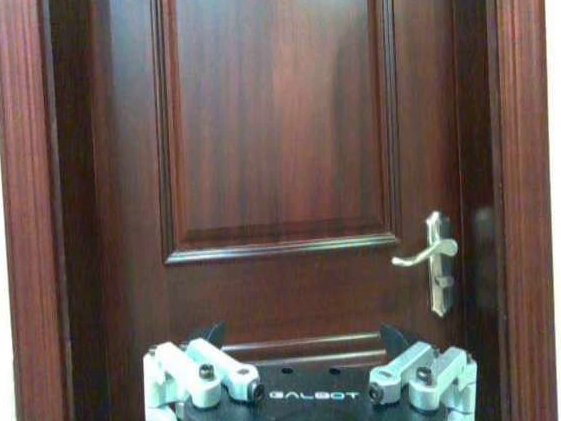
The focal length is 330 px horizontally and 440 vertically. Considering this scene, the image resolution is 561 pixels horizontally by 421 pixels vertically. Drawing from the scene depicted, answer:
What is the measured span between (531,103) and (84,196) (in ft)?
2.56

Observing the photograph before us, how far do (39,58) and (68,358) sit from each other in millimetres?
379

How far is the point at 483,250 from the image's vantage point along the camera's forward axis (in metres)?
0.57

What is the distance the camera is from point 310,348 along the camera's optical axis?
0.64 m

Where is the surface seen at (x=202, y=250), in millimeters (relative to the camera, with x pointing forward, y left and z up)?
(650, 153, -59)

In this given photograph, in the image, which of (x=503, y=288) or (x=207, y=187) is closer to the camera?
(x=503, y=288)

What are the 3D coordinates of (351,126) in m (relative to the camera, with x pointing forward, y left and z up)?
(0.650, -0.141, 0.125)

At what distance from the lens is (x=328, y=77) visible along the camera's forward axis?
2.144ft

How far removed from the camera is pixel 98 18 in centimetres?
65.2

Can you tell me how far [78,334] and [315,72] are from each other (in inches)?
22.35

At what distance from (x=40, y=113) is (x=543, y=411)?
2.955 feet

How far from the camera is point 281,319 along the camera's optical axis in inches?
25.30

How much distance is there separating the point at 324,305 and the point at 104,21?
0.60 m

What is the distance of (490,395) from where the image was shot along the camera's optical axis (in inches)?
22.35

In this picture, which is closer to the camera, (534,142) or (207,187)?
(534,142)

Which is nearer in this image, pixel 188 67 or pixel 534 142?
pixel 534 142

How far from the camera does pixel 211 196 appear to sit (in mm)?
652

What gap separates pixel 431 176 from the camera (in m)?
0.64

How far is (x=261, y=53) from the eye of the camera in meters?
0.66

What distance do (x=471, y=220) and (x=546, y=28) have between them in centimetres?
27.3

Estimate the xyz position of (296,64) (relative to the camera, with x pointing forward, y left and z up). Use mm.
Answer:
(656, -32, 217)
